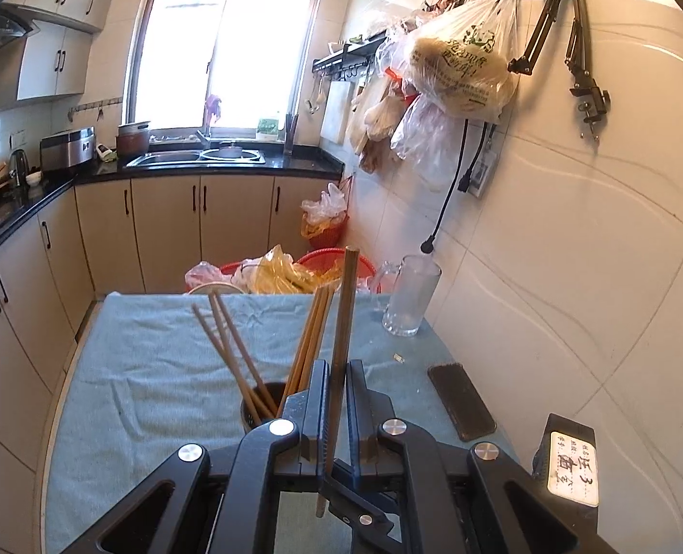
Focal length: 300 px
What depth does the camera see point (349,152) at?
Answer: 1.369 metres
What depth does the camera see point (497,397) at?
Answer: 0.556 metres
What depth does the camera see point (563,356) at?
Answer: 0.416 metres
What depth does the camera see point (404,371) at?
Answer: 0.504 metres
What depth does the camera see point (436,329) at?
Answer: 0.780 metres
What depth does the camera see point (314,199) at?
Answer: 1.480 metres
